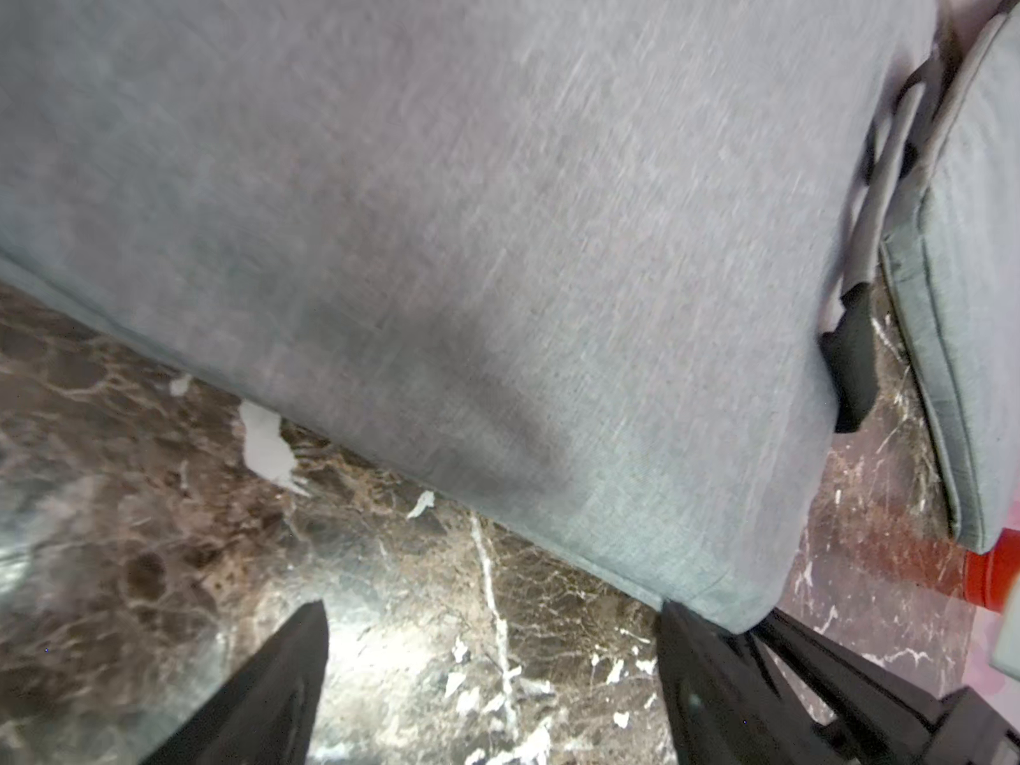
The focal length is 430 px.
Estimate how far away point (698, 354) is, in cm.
14.3
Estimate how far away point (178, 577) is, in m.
0.105
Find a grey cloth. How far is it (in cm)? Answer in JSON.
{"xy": [969, 227], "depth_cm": 30.3}
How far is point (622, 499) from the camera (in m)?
0.132
